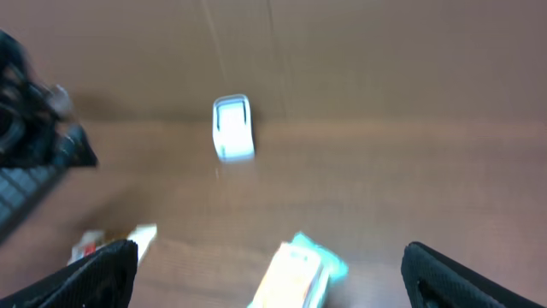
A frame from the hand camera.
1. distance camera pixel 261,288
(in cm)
The camera is 30.9 centimeters from pixel 261,288.
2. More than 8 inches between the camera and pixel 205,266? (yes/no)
Yes.
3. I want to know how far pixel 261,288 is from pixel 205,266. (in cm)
Approximately 19.9 centimeters.
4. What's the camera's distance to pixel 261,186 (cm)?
It's about 58.3 centimeters away.
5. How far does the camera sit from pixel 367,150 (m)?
Somewhere near 0.603 meters.
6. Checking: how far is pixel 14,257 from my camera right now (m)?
0.561 meters, roughly.
